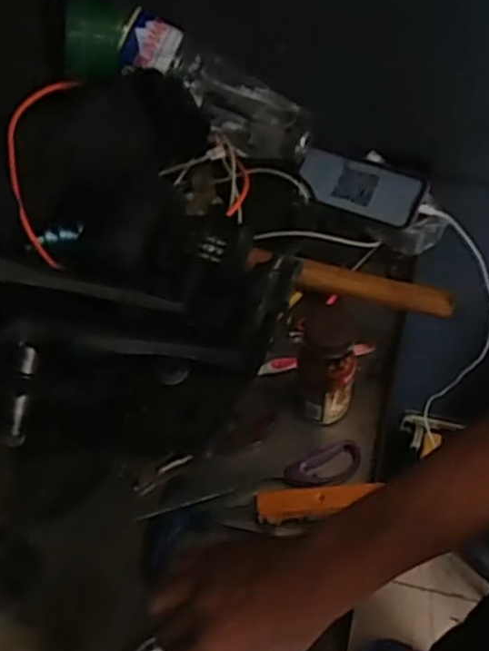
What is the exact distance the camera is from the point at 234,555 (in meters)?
0.50

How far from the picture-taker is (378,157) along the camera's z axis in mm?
797

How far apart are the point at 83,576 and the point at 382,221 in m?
0.46

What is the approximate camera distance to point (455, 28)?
662 mm

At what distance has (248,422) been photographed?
0.68 m

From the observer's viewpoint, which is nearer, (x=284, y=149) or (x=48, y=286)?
(x=48, y=286)

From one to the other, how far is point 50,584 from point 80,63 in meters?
0.48

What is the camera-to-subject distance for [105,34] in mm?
728

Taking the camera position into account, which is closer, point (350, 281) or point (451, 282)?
point (350, 281)

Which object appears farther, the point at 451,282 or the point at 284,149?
the point at 451,282

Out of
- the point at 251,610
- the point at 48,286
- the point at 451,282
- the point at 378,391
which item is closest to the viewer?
the point at 251,610

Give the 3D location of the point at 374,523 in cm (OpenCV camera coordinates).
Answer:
(8.8, 13.2, 46.5)

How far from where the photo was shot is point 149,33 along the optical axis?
71.6 cm

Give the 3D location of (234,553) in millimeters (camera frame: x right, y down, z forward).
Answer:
(-6, 162, 501)

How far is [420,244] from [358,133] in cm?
14.3

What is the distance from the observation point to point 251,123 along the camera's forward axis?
2.482ft

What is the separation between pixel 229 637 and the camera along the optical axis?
17.91 inches

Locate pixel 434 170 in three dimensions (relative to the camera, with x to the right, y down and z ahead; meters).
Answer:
(0.218, -0.176, 0.803)

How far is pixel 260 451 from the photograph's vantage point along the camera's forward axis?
65.4 cm

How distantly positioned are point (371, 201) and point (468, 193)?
134mm

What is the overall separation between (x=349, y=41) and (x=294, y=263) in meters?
0.27

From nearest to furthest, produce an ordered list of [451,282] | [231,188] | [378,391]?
[378,391]
[231,188]
[451,282]

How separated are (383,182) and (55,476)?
0.46 metres
